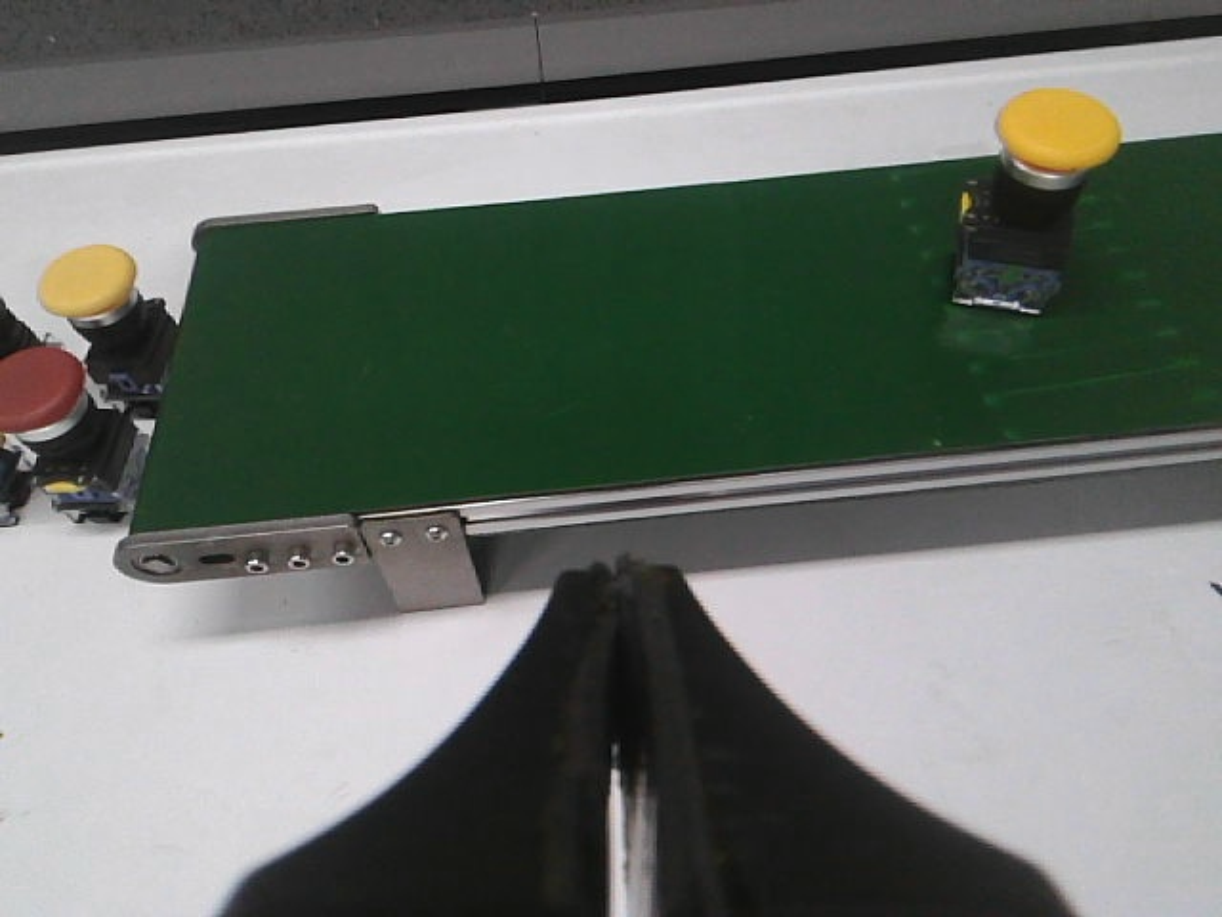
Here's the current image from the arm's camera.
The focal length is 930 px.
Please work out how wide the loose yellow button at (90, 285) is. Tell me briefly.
The breadth of the loose yellow button at (90, 285) is about 3.7 centimetres.

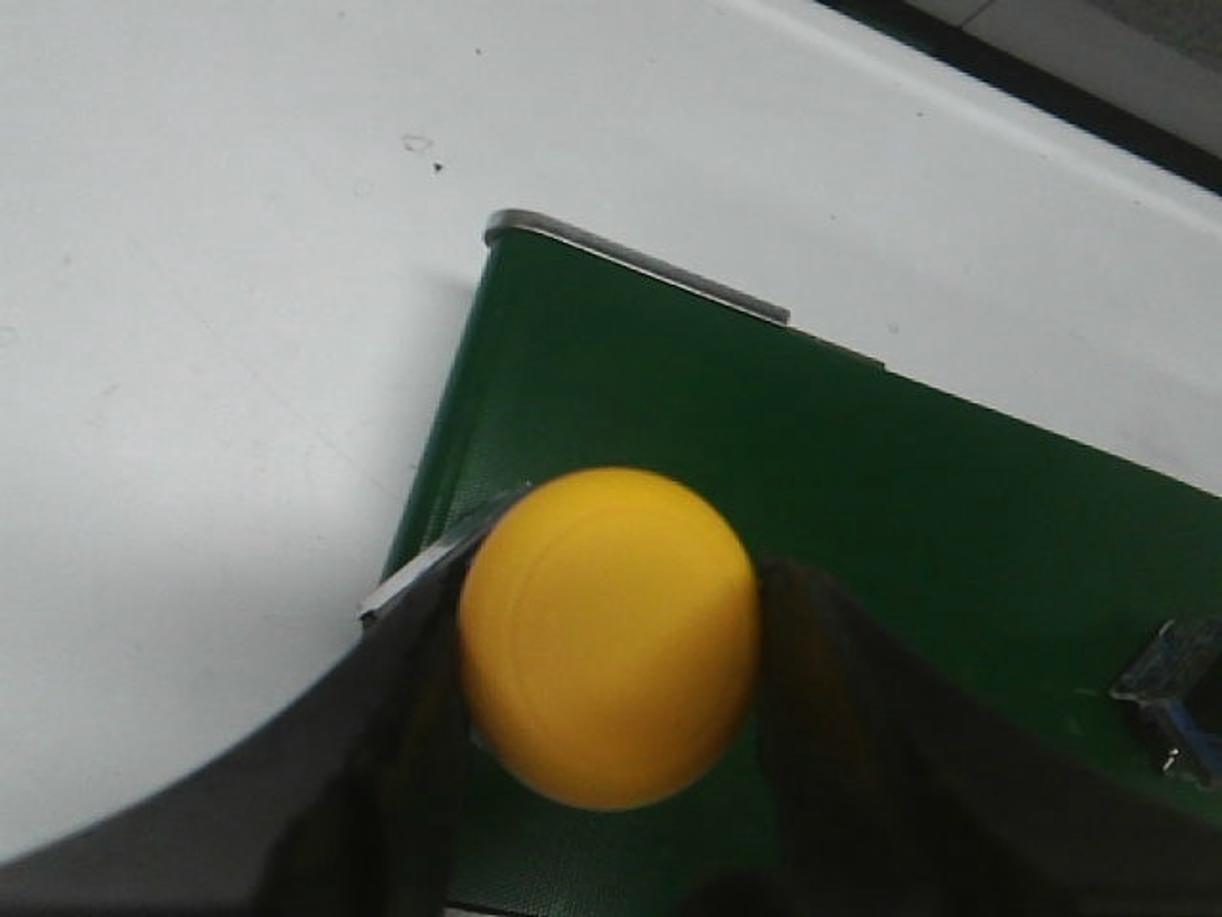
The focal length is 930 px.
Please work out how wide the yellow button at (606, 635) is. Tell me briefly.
The breadth of the yellow button at (606, 635) is about 3.7 centimetres.

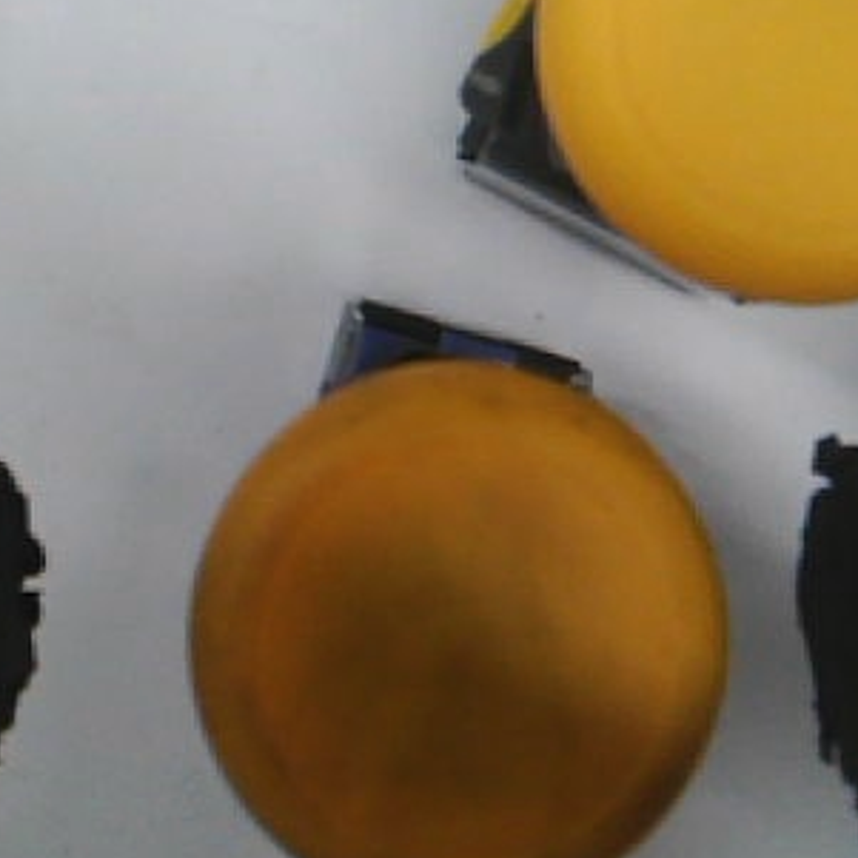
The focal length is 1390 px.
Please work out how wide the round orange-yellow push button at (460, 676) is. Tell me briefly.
The breadth of the round orange-yellow push button at (460, 676) is about 3.8 centimetres.

